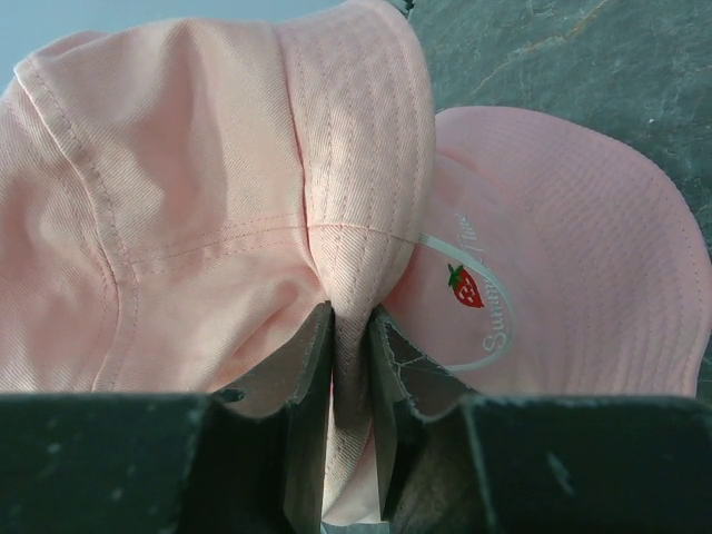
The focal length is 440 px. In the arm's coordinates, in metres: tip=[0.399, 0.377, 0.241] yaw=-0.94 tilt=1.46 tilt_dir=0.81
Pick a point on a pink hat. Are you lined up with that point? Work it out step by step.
Pink hat: at (211, 178)
Spot straight below the gripper: (662, 388)
Gap right in the picture: about -0.012 m
Gap up in the picture: about 0.046 m
Picture right, in the arm's axes = (cos(yaw), sin(yaw)) = (cos(-0.94), sin(-0.94)) = (0.590, -0.808)
Picture up, in the arm's axes = (-sin(yaw), cos(yaw)) = (0.808, 0.590)
Move = gap right * picture right + gap up * picture up = -0.012 * (0.590, -0.808) + 0.046 * (0.808, 0.590) = (0.030, 0.037) m
Target = tip + move = (0.399, 0.377) + (0.030, 0.037) = (0.429, 0.414) m
Distance to move = sqrt(0.030^2 + 0.037^2) = 0.048 m
Lined up (within 0.02 m)? 0.048 >= 0.02, so no
